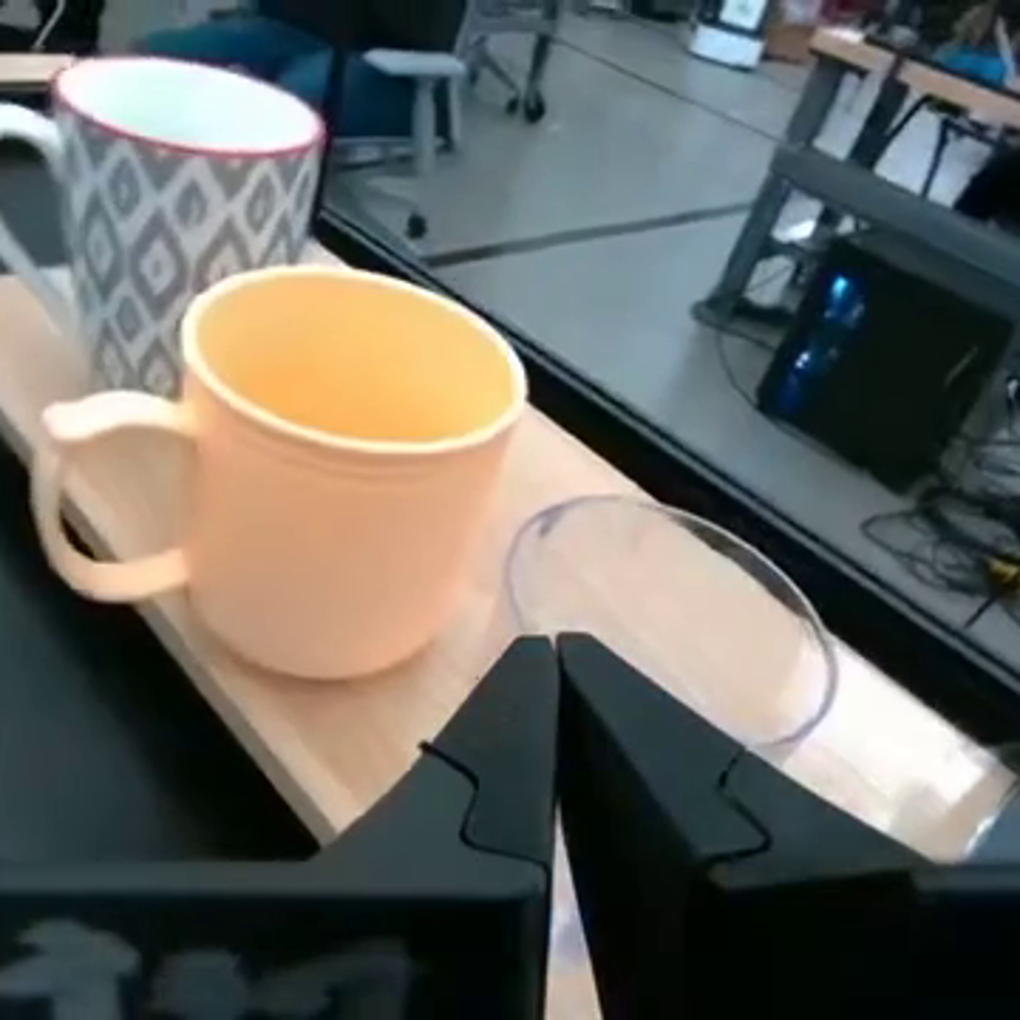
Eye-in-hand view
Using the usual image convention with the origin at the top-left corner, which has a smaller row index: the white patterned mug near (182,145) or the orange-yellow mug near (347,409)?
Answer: the white patterned mug
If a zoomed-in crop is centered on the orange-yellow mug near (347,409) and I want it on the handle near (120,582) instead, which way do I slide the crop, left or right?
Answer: left
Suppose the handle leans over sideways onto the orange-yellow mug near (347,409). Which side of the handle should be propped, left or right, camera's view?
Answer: right
